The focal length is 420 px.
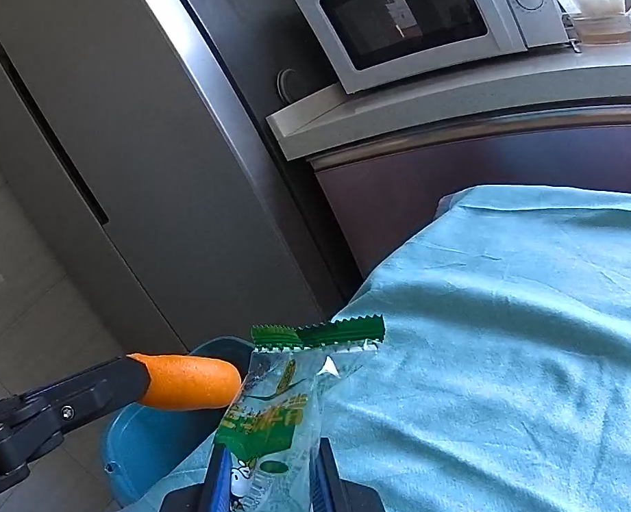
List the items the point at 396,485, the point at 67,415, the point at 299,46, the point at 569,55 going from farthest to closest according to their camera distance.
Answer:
the point at 299,46, the point at 569,55, the point at 396,485, the point at 67,415

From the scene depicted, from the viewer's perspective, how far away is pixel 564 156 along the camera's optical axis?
48.5 centimetres

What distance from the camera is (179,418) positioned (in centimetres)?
45.5

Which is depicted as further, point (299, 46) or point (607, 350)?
point (299, 46)

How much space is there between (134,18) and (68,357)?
1.120m

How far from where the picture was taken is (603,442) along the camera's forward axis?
0.138m

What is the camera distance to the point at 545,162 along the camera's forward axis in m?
0.505

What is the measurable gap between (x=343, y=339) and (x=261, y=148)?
598 mm

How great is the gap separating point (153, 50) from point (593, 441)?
71.2cm

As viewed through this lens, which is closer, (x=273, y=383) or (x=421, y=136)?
(x=273, y=383)

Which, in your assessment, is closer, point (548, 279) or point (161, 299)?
point (548, 279)

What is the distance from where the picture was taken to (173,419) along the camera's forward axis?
1.481 feet

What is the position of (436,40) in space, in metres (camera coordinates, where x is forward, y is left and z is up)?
(0.667, -0.221, 0.396)

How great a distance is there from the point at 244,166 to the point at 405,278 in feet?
1.407

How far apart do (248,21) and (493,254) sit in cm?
65.9

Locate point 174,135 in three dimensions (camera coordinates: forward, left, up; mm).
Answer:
(677, 232, 216)

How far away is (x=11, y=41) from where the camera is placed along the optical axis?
0.701 meters

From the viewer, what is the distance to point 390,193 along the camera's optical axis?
0.667 m

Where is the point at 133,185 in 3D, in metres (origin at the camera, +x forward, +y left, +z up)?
(0.806, 0.366, 0.160)

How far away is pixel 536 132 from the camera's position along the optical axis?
19.37 inches

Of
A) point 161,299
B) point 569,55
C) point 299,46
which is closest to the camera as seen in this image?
point 569,55

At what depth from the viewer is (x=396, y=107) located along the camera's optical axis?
0.579m

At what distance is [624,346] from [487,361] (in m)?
0.079
